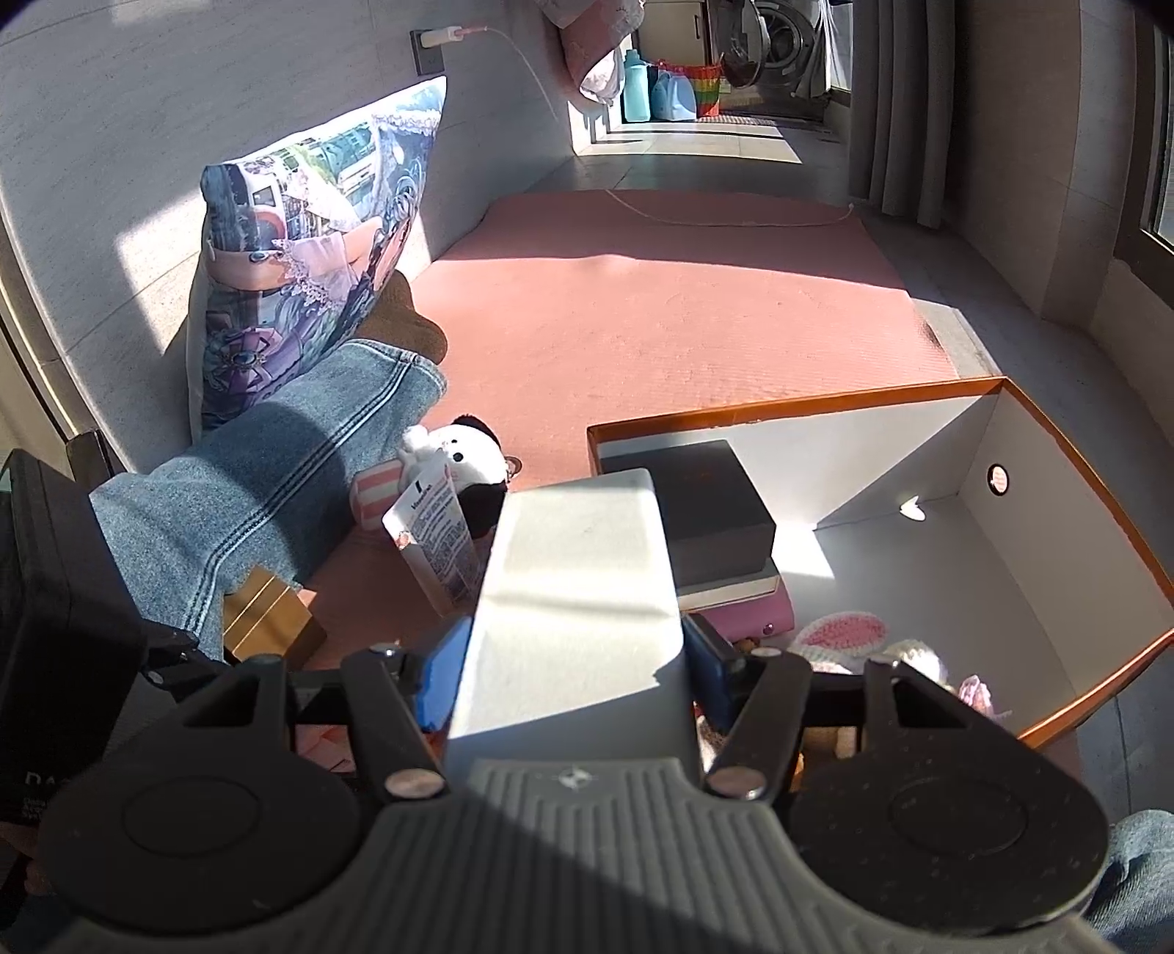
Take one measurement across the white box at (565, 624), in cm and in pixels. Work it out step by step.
Real size ~ 4.7 cm
Edges: (474, 624), (680, 624)
Size in the image = 680 - 474 = 206 px
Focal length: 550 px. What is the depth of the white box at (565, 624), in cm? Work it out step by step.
Distance = focal length * real size / size in the image = 550 * 4.7 / 206 = 12.5 cm
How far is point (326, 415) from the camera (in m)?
0.41
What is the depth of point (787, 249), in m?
0.74
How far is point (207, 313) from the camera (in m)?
0.31
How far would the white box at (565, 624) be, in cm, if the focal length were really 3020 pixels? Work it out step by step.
Distance = focal length * real size / size in the image = 3020 * 4.7 / 206 = 68.9 cm
